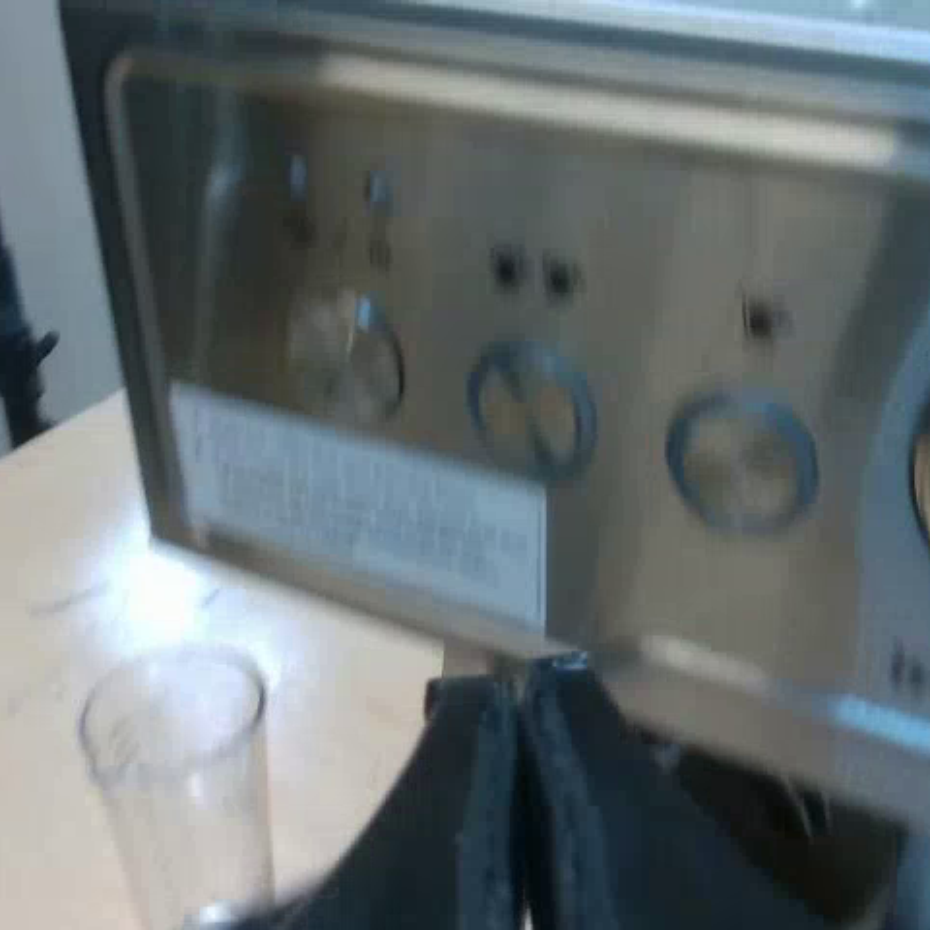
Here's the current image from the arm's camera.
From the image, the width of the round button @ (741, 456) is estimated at 19 mm.
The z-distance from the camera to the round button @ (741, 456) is 153 mm.
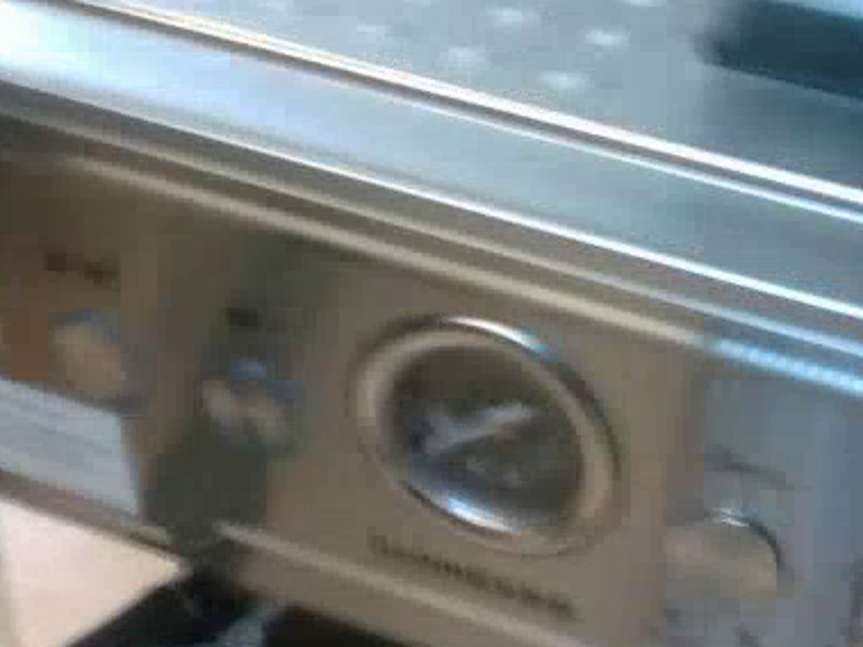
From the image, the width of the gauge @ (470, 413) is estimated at 46 mm.
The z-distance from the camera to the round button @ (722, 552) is 224 mm.
